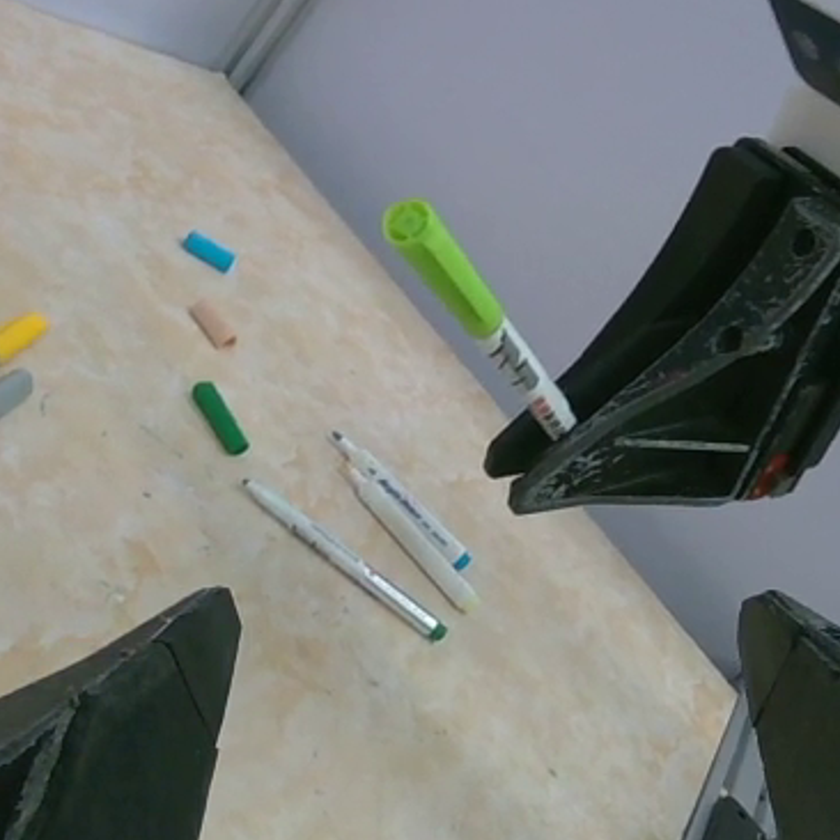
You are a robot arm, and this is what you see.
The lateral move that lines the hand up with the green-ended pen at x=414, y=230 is 0.018 meters left.
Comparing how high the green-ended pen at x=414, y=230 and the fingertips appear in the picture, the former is higher.
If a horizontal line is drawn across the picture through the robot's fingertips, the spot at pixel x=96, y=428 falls above it.
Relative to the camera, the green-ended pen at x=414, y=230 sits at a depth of 0.200 meters.
